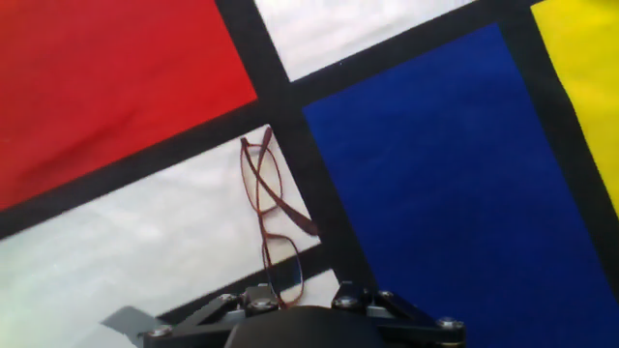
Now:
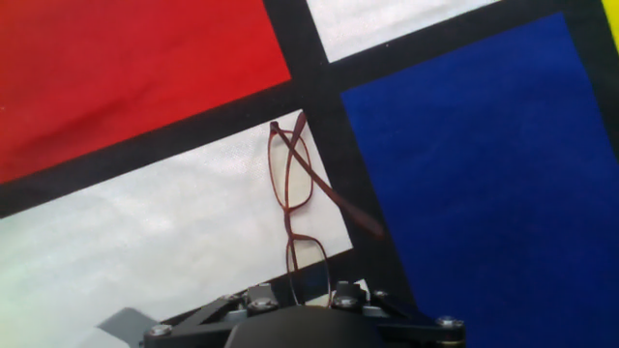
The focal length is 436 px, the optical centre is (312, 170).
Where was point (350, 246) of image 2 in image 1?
[318, 242]
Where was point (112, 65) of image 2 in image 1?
[99, 95]
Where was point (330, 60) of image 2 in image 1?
[291, 79]
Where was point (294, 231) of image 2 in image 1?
[268, 231]
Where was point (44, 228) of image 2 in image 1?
[48, 242]
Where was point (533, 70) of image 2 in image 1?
[472, 77]
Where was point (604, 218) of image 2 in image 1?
[543, 205]
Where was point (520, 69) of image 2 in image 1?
[461, 77]
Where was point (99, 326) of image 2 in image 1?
[102, 322]
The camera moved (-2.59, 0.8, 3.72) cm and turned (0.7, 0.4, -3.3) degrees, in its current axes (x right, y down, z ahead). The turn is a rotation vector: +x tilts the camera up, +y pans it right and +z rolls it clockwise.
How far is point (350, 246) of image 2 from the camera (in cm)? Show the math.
Same point in image 1: (318, 242)
Lens distortion: small
Without the rotation = (318, 242) rotated by (-0.7, -0.4, 3.3) degrees = (311, 248)
Shift in x = 311 - 350 = -39 px
Pixels from centre = 311 - 312 = -1 px
Depth = (focal length * move right - pixels from centre * move ahead) / shift = (436 * (-2.59) - (-1) * 3.72) / (-39) = (-1129.24 - (-3.72)) / (-39) = -1125.52 / (-39) = 28.9 cm
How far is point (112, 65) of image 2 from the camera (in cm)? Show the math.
Same point in image 1: (99, 95)
Lens distortion: small
Without the rotation = (99, 95) rotated by (-0.7, -0.4, 3.3) degrees = (100, 88)
Shift in y = 88 - 65 = 23 px
Pixels from centre = 88 - 170 = -82 px
Depth = (focal length * move down - pixels from centre * move ahead) / shift = (436 * 0.8 - (-82) * 3.72) / 23 = (348.8 - (-305.04)) / 23 = 653.84 / 23 = 28.4 cm
